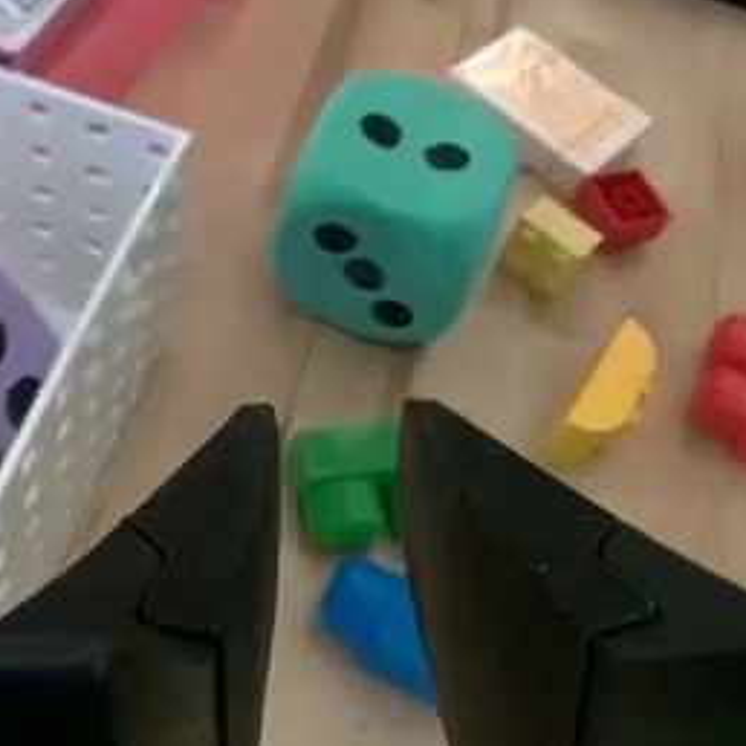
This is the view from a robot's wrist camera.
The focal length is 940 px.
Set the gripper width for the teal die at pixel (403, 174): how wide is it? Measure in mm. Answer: Roughly 78 millimetres
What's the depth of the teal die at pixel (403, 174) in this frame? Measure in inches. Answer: Roughly 13.8 inches
